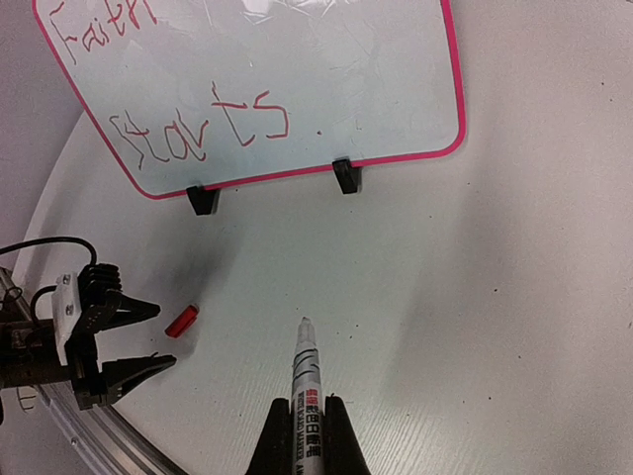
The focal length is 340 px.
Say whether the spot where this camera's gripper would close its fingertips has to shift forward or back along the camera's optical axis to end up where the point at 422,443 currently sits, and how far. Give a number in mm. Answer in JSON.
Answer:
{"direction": "forward", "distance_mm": 120}

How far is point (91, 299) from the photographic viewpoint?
0.187 metres

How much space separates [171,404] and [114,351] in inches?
4.42

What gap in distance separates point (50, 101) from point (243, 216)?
0.601 metres

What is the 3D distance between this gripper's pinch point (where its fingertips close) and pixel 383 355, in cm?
16.8

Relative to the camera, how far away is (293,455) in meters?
0.066

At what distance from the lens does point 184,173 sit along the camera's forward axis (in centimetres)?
33.2

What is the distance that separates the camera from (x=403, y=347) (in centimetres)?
24.4

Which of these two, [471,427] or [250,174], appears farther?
[250,174]

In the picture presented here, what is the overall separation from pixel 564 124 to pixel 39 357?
1.633 feet

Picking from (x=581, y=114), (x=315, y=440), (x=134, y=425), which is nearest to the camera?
(x=315, y=440)

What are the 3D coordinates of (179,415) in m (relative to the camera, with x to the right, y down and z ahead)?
(-0.131, 0.178, 0.294)

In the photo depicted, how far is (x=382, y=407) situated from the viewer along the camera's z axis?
235 mm

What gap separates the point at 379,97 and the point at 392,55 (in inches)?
1.35

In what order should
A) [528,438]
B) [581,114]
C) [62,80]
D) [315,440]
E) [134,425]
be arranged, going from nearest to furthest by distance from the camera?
[315,440] < [528,438] < [581,114] < [134,425] < [62,80]

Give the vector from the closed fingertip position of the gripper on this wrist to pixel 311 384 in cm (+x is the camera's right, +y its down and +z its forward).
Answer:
(-0.2, -0.4, 1.0)

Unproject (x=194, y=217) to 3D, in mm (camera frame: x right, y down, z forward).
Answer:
(-128, -23, 362)

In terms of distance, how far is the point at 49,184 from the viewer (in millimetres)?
563

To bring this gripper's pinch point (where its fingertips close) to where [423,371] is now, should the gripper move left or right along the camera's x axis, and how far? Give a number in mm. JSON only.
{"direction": "right", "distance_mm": 83}

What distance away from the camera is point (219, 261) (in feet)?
1.087

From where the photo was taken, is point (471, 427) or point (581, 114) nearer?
point (471, 427)

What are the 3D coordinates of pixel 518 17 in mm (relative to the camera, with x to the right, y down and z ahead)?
(247, -260, 292)

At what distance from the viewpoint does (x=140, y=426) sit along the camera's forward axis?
1.007 feet

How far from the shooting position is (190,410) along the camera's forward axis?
29.2cm

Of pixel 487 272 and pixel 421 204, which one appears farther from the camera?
pixel 421 204

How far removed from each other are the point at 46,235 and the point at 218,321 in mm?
453
